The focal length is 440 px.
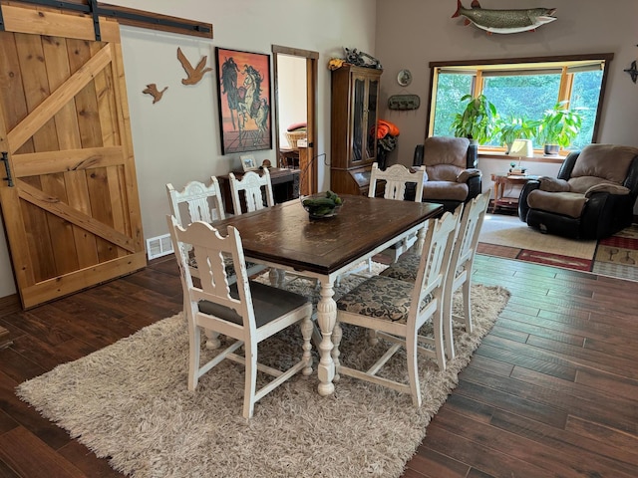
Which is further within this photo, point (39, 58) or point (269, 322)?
point (39, 58)

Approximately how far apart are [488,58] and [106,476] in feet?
21.4

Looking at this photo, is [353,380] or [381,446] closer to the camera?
[381,446]

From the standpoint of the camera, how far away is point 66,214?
3316 millimetres

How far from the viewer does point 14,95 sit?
2945 millimetres

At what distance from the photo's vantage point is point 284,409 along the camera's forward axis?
6.83ft

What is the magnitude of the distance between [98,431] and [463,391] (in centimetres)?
174

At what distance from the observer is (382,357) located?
7.86 ft

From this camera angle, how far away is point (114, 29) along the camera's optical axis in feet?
11.1

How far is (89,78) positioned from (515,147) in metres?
5.11

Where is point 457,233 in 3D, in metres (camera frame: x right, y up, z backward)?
(0.69, 0.03, -2.20)

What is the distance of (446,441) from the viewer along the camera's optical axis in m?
1.91

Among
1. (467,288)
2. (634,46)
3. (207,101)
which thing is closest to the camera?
(467,288)

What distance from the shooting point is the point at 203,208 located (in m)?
2.91

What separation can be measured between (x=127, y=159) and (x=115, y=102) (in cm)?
46

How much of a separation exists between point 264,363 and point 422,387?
864mm

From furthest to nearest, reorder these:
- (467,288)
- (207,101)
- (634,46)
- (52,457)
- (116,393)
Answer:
(634,46) → (207,101) → (467,288) → (116,393) → (52,457)

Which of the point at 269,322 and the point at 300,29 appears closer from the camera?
the point at 269,322

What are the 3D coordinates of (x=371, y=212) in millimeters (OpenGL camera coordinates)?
(339, 171, -2855)

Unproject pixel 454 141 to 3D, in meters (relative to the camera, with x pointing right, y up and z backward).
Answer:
(1.89, 1.36, -6.18)

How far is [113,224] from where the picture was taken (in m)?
3.64

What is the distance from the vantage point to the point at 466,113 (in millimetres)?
6375

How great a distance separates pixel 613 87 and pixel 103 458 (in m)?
6.53
